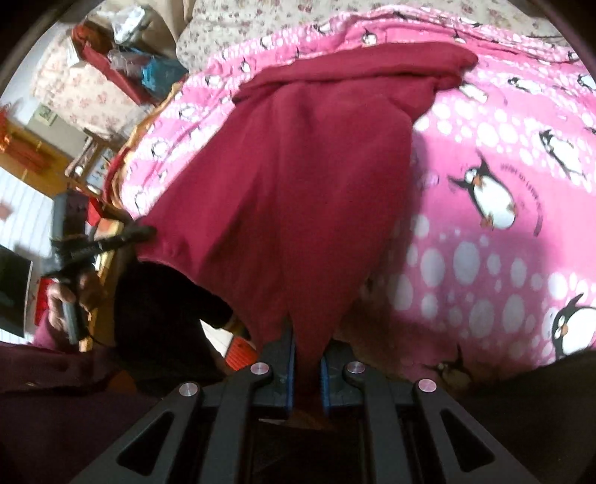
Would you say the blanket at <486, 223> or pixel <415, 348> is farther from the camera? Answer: pixel <415, 348>
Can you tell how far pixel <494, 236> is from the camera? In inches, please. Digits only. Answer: 4.2
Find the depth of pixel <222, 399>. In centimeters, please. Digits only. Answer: 5.6
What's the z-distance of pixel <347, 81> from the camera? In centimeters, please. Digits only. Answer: 22.4
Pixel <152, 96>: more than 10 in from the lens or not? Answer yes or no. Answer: Yes.
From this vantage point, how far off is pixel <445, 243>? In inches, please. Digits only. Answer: 4.9
